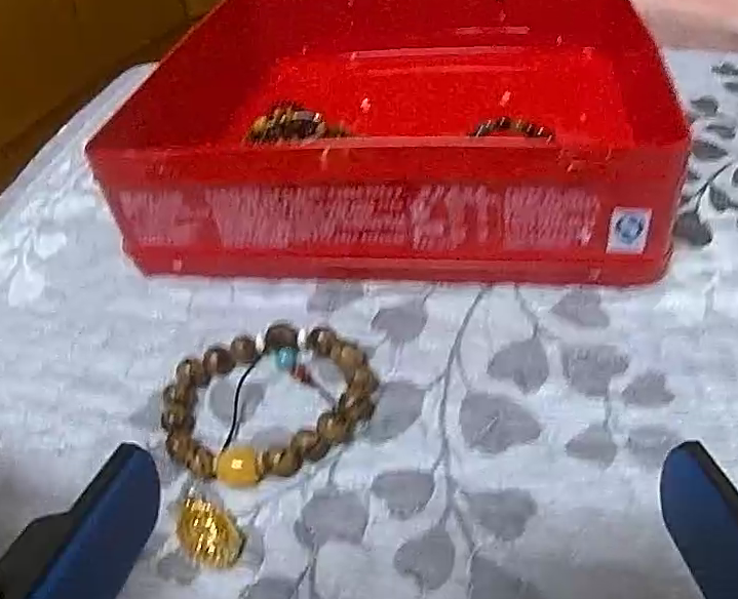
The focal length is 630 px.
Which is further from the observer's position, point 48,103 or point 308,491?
point 48,103

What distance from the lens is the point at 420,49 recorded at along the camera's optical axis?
1.333 feet

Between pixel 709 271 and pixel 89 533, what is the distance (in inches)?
9.66

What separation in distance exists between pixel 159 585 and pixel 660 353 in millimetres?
192

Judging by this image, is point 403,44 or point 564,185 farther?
point 403,44

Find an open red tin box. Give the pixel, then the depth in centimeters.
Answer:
[388, 212], 23.4 centimeters

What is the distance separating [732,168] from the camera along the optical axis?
281mm

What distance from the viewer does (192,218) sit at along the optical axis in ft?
0.831

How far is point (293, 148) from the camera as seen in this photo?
0.718ft

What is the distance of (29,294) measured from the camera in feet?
0.950

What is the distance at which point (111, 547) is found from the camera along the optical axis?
0.291 ft

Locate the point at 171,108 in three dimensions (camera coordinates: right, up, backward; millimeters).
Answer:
(-105, 100, -313)

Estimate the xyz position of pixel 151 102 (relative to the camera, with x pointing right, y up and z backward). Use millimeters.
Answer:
(-110, 97, -292)

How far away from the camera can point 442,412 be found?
214mm

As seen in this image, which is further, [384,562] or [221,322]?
[221,322]

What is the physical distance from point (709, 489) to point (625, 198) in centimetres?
14.4

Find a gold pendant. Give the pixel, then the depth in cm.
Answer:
(208, 530), 18.8 cm

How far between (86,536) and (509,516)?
5.34 inches

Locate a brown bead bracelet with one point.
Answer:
[270, 402]

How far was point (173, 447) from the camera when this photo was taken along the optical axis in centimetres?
21.1
